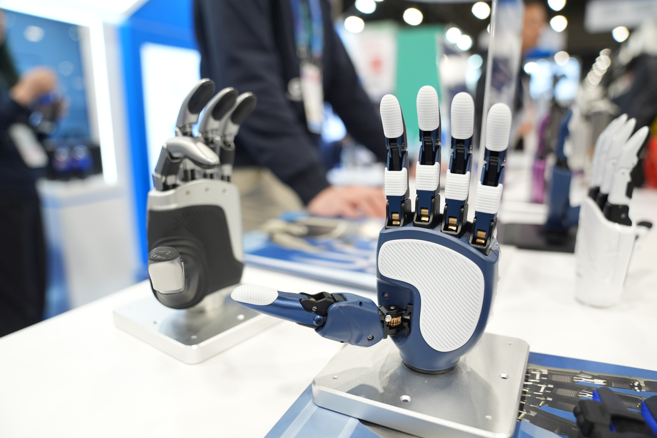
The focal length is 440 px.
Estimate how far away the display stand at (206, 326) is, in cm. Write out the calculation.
Edges: (115, 323), (279, 320)
True span ≈ 15.8 cm
Span in pixels = √((279 − 115)² + (323 − 320)²) = 164 px
Distance from the camera = focal length × true span ÷ span in pixels = 440 × 15.8 ÷ 164 = 42.4 cm
